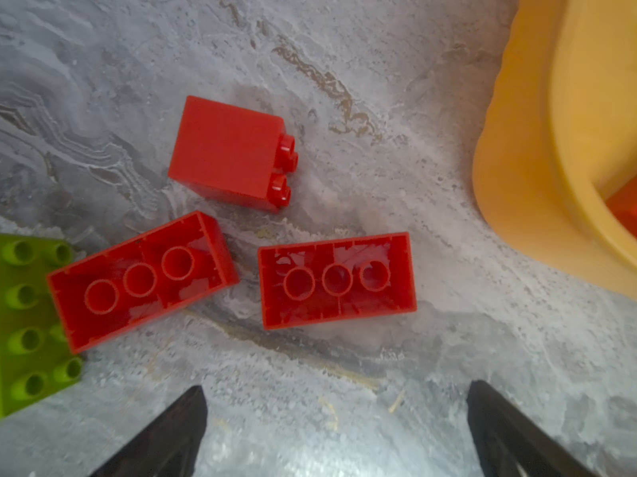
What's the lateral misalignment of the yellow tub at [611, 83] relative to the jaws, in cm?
14.8 centimetres to the right.
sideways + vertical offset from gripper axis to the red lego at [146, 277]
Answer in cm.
8.1 centimetres to the left, 2.5 centimetres up.
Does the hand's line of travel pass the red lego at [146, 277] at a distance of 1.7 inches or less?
No.
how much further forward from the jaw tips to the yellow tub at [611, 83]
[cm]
10.4 centimetres.
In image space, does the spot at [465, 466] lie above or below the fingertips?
Below.
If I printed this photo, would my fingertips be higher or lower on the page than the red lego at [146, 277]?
Lower.
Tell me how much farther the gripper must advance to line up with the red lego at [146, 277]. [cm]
3.3 centimetres.
